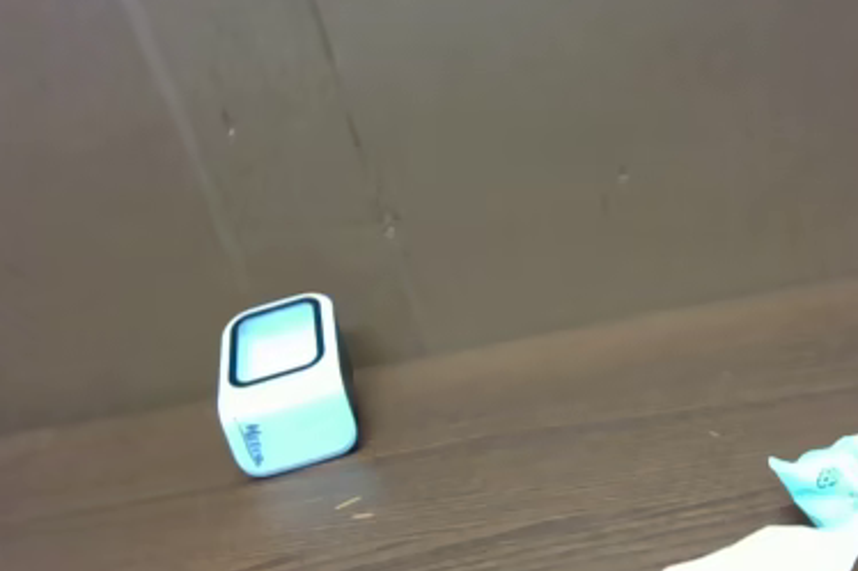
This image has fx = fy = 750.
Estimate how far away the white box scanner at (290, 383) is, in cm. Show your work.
Physical size ≈ 9.4 cm
Endpoints: (218, 403), (346, 368)
Size in the image = √((346 − 218)² + (403 − 368)²) = 133 px
Distance = focal length × physical size ÷ size in the image = 750 × 9.4 ÷ 133 = 53.0 cm
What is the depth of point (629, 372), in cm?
54.3
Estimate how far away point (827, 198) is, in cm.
57.3
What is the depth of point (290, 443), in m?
0.533
